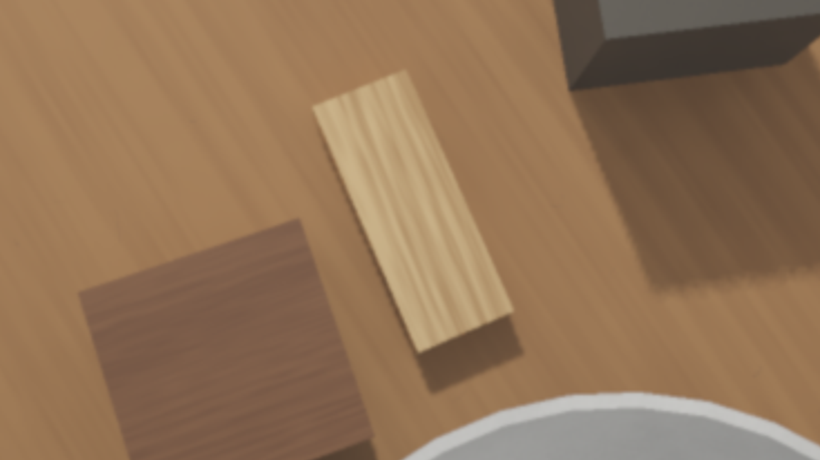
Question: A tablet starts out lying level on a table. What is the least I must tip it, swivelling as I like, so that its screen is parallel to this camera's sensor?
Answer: Approx. 10°.

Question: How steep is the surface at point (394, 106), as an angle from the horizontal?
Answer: Approx. 0°.

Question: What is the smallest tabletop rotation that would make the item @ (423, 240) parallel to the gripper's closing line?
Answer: Approx. 66°.

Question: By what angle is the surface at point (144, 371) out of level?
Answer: Approx. 0°.

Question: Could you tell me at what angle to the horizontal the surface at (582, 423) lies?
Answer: Approx. 68°.

